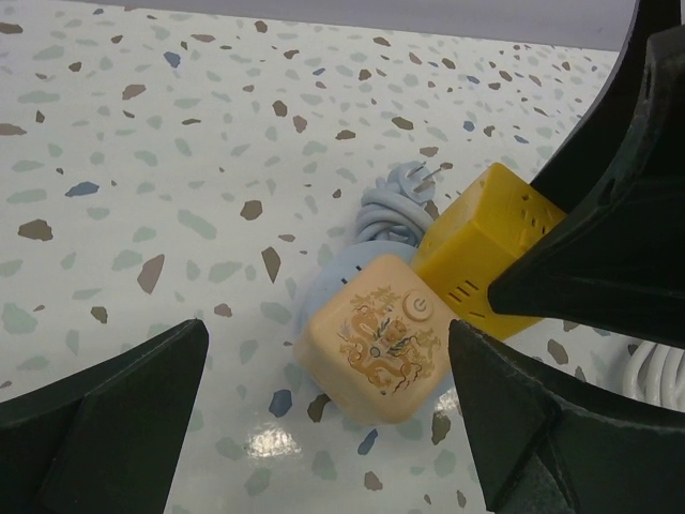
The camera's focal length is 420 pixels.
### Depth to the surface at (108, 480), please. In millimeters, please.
86 millimeters

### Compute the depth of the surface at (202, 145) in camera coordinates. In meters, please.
0.317 meters

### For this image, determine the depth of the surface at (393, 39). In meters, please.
0.458 meters

